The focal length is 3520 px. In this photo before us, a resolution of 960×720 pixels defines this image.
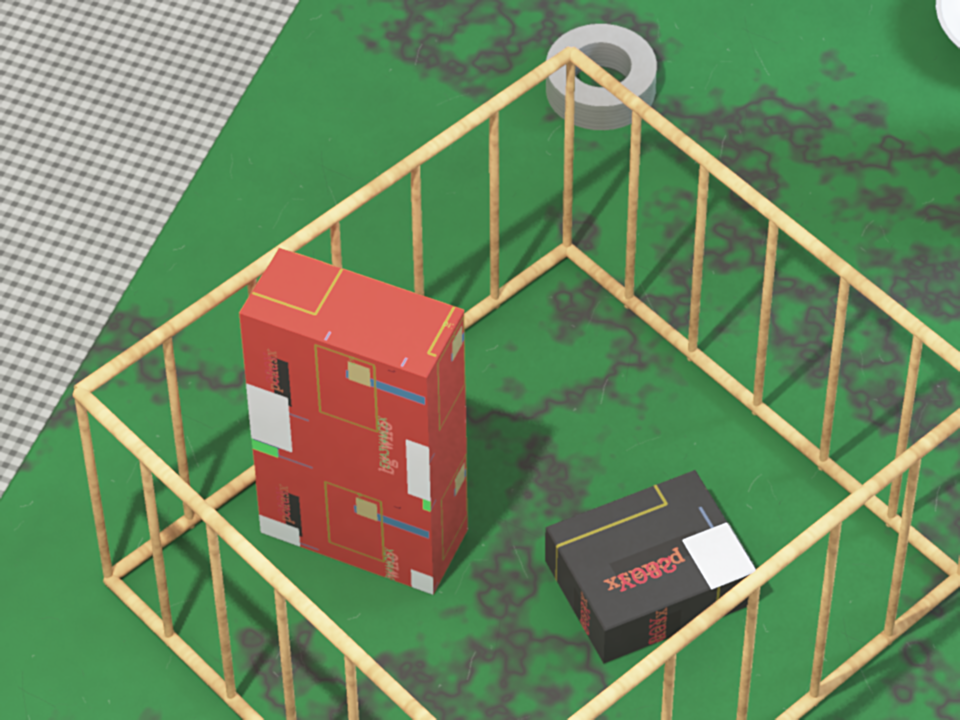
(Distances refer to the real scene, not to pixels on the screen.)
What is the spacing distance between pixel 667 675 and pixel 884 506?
0.797 feet

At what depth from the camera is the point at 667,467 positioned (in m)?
1.714

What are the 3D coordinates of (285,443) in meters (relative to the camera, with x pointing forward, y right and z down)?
(1.622, -0.090, 0.038)

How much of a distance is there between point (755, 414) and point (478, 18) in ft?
0.980

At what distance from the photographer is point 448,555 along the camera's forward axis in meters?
1.673

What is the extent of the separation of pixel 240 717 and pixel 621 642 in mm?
180

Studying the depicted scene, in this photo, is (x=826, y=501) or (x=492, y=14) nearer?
(x=826, y=501)

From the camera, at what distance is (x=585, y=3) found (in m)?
1.902

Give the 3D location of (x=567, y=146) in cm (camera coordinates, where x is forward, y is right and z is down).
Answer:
(172.7, 4.3, -10.5)

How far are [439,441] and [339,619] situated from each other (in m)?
0.122

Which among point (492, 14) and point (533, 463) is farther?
point (492, 14)

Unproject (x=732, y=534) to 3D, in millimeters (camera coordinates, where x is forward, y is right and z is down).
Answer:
(1654, 119, 82)

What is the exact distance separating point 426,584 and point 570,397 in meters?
0.135

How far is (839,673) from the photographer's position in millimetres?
1633

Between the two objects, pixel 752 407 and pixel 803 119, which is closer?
pixel 752 407

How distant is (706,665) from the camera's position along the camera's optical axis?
1645 millimetres

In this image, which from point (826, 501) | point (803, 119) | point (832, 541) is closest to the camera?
point (832, 541)

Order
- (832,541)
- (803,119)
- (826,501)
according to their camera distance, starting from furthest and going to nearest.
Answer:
(803,119)
(826,501)
(832,541)

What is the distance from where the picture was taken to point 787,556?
1.496m

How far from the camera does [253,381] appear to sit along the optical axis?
5.228 ft

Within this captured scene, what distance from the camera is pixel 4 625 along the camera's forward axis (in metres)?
1.661

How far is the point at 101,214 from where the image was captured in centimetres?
260.4

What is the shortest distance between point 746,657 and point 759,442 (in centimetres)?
20.8
